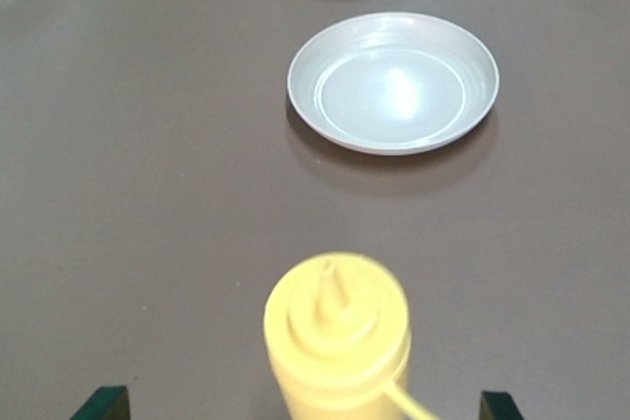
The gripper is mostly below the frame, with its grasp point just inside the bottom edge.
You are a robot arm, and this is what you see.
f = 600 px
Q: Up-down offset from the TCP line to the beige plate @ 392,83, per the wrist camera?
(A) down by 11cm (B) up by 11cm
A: (B) up by 11cm
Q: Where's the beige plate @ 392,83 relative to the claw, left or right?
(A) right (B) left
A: (A) right
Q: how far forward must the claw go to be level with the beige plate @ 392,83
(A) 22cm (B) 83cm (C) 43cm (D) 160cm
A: (C) 43cm
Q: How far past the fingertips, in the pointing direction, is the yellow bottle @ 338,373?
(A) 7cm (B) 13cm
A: (A) 7cm
